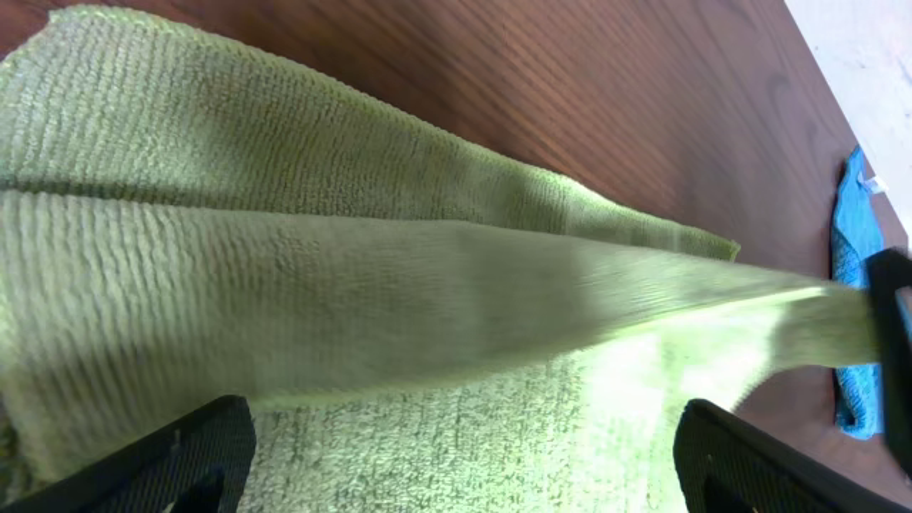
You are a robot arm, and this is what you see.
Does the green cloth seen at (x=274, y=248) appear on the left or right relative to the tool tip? left
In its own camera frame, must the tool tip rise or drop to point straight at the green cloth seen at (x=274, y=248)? up
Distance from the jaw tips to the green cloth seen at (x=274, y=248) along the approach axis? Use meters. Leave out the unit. 0.035
